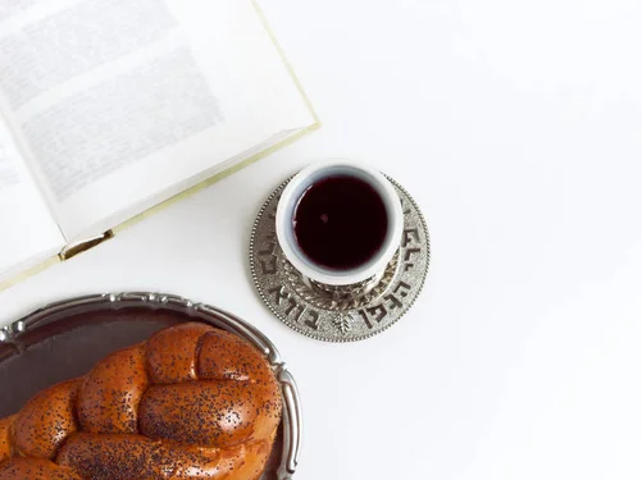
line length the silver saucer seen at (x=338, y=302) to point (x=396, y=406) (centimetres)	8
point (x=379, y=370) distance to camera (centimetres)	77
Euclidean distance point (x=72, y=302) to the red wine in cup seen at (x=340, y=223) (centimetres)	18
